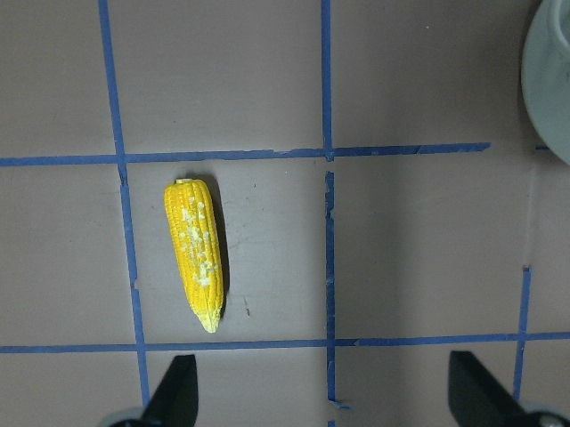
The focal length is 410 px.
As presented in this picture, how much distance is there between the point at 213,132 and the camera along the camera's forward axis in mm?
470

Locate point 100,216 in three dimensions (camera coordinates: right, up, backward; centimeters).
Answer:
(-22.5, -0.5, -49.1)

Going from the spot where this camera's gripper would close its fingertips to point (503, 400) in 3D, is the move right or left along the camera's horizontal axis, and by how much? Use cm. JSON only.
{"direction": "right", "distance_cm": 4.7}

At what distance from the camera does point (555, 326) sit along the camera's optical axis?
515 millimetres

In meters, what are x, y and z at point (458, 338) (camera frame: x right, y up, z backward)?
(0.213, -0.159, -0.518)

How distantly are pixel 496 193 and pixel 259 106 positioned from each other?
0.960ft

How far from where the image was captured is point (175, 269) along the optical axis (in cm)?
50.5

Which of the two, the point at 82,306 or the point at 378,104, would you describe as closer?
the point at 378,104

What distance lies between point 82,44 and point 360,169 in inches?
13.30

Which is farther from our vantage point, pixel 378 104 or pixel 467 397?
pixel 378 104

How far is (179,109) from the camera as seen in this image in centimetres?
46.5

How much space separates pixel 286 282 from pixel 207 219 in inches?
4.96

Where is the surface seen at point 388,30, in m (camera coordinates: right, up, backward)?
(0.108, 0.197, -0.445)

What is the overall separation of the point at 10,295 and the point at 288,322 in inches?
13.70

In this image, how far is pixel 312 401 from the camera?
53.9 cm

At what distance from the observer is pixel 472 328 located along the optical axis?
0.516 meters

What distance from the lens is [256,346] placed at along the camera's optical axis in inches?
20.62

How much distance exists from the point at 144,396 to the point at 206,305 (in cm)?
17.4

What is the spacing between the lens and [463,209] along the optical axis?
0.485 m

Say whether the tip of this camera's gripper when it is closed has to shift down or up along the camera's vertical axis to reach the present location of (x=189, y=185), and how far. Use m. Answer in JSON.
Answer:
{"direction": "up", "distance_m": 0.088}

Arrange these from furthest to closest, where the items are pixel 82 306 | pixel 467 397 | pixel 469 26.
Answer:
pixel 82 306
pixel 469 26
pixel 467 397

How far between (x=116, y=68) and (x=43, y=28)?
0.088 meters

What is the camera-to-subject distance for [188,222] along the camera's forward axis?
17.84 inches

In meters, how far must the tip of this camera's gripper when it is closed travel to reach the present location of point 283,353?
0.386

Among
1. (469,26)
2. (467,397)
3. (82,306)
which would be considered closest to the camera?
(467,397)

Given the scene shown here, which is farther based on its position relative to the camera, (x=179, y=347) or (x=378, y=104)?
(x=179, y=347)

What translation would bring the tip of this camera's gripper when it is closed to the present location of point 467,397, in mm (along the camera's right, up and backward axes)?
(44, 0, 31)
